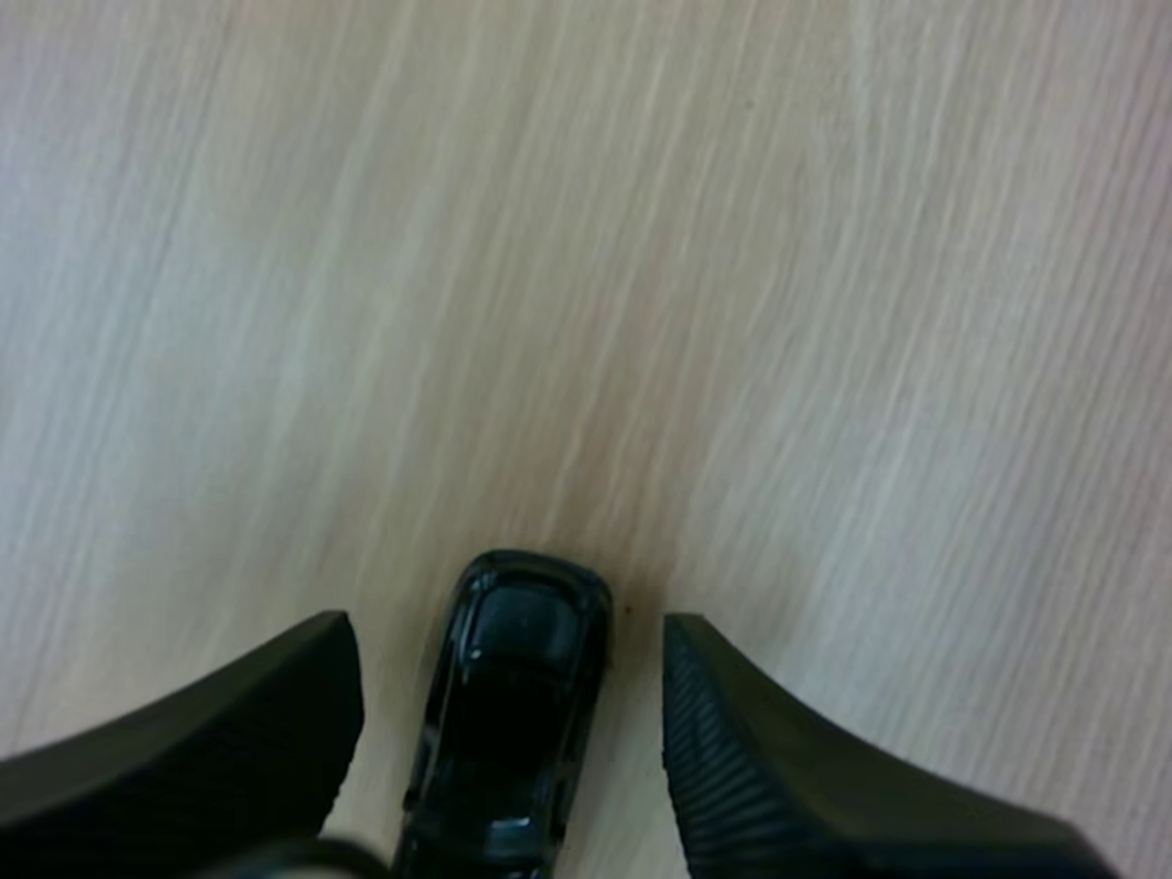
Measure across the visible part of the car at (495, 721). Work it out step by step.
Physical size ≈ 2.6 cm
Edges: (427, 705), (584, 743)
Size in pixels = sqrt((584 - 427)^2 + (743 - 705)^2) = 162 px
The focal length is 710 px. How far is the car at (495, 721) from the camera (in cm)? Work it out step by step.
Depth = focal length * physical size / size in pixels = 710 * 2.6 / 162 = 11.4 cm
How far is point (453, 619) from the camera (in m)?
0.116
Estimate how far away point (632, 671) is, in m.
0.133
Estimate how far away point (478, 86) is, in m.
0.127
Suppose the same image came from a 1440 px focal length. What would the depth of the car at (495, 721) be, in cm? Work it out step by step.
Depth = focal length * physical size / size in pixels = 1440 * 2.6 / 162 = 23.1 cm
